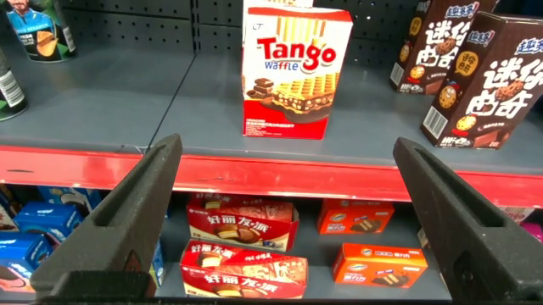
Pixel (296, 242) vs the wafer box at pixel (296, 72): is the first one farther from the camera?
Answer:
Yes.
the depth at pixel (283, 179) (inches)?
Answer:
The depth is 12.0 in.
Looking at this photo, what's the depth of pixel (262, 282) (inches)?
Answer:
About 19.6 in.
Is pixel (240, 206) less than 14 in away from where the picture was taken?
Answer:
No.
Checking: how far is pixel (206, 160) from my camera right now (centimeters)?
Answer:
Pixel (206, 160) sits about 29.3 cm away.
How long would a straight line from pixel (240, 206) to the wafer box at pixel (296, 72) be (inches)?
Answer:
Close to 15.5 in.
